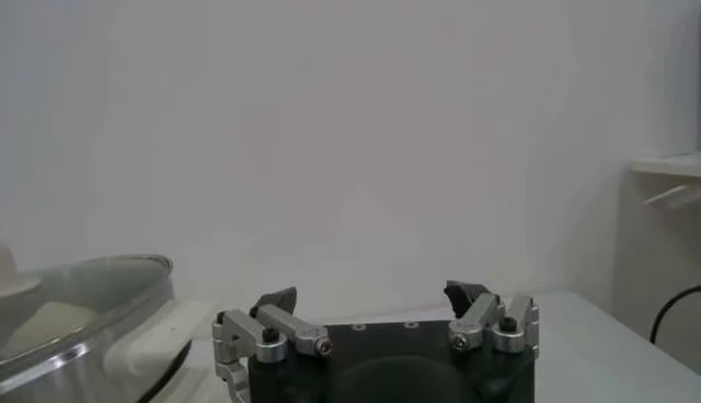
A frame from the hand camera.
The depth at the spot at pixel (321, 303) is 65.7 centimeters.
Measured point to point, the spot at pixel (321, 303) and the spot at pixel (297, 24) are 47.6 centimeters apart.
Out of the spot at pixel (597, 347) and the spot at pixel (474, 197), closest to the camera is the spot at pixel (597, 347).
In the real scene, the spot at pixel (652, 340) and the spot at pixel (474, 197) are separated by 32.5 centimeters, point to point.
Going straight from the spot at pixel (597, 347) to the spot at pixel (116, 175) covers 79.1 centimeters.
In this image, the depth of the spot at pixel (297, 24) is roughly 57.6 centimeters.
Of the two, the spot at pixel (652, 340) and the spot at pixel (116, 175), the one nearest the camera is the spot at pixel (652, 340).
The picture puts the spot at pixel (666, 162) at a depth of 58.0 centimeters.
